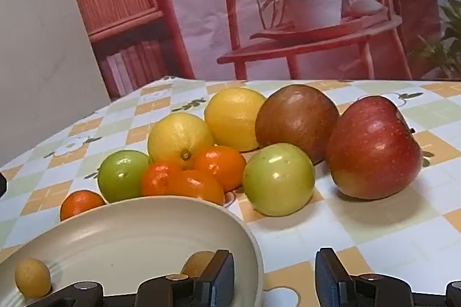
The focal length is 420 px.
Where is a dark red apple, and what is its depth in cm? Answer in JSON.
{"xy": [374, 154], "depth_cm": 23.2}
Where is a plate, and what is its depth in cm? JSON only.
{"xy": [119, 245], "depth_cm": 26.6}
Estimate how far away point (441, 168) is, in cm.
27.8
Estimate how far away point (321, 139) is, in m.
0.303
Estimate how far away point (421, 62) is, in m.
1.028
